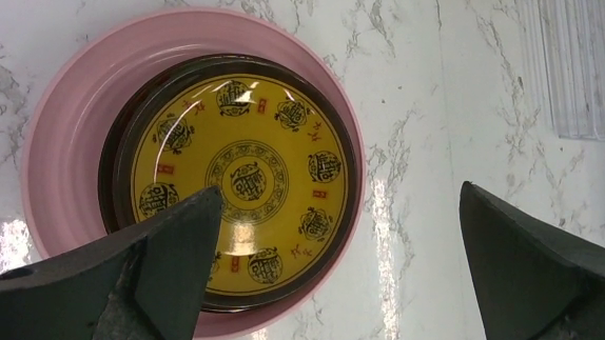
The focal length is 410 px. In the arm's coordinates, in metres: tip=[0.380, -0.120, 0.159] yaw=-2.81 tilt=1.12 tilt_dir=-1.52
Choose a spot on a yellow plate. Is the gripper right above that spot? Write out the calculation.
Yellow plate: pixel (248, 176)
Where the gripper would land: (240, 204)
Error right in the image ~ 0.004 m
Error up in the image ~ 0.018 m
Image right, in the arm's axes = (cos(yaw), sin(yaw)) = (cos(-2.81), sin(-2.81)) = (-0.946, -0.326)
Image up, in the arm's axes = (-sin(yaw), cos(yaw)) = (0.326, -0.946)
Move = error right * image right + error up * image up = 0.004 * (-0.946, -0.326) + 0.018 * (0.326, -0.946) = (0.002, -0.018) m
Target = tip + move = (0.380, -0.120) + (0.002, -0.018) = (0.382, -0.138) m
Length of the move = sqrt(0.002**2 + (-0.018)**2) = 0.018 m
Lined up (within 0.02 m)? 0.018 < 0.02, so yes
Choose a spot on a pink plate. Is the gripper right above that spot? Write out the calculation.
Pink plate: pixel (74, 133)
Where the gripper would land: (240, 204)
Error right in the image ~ -0.092 m
Error up in the image ~ 0.037 m
Image right, in the arm's axes = (cos(yaw), sin(yaw)) = (cos(-2.81), sin(-2.81)) = (-0.946, -0.326)
Image up, in the arm's axes = (-sin(yaw), cos(yaw)) = (0.326, -0.946)
Move = error right * image right + error up * image up = -0.092 * (-0.946, -0.326) + 0.037 * (0.326, -0.946) = (0.099, -0.005) m
Target = tip + move = (0.380, -0.120) + (0.099, -0.005) = (0.479, -0.125) m
Length of the move = sqrt(0.099**2 + (-0.005)**2) = 0.099 m
Lined up (within 0.02 m)? 0.099 >= 0.02, so no
